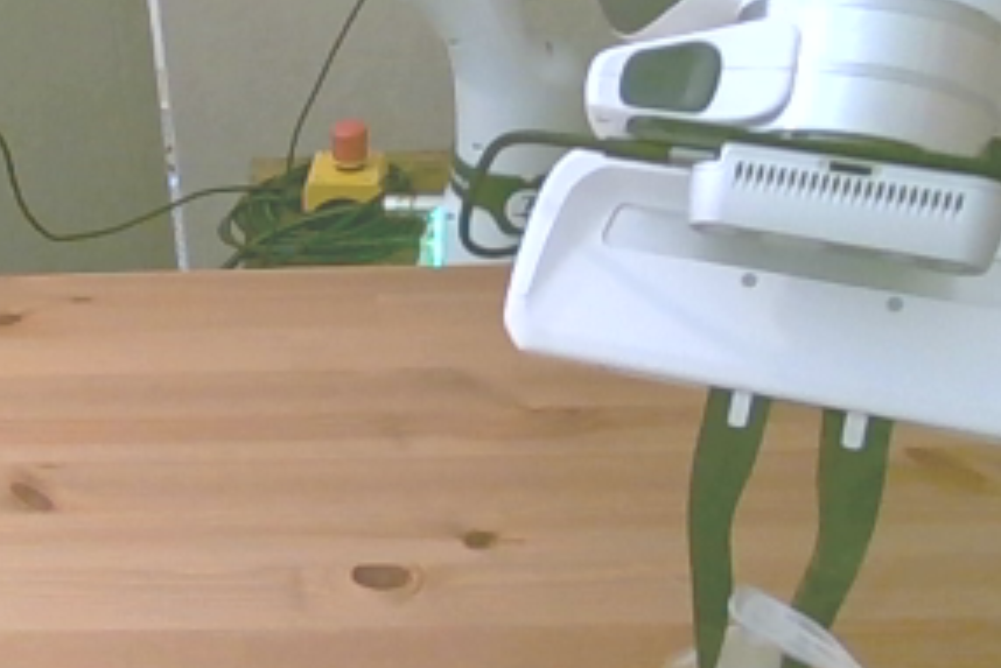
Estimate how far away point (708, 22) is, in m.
0.508
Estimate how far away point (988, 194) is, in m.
0.425
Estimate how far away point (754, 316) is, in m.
0.443
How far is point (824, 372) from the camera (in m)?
0.434
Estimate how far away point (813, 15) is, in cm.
42.4
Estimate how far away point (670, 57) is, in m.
0.445
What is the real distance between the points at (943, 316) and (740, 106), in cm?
9.0
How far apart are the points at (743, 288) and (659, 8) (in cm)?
12.4
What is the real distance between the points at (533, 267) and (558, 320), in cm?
2.0
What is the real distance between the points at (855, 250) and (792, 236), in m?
0.020
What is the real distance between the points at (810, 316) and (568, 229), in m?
0.083
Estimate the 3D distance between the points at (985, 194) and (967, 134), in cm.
2.0
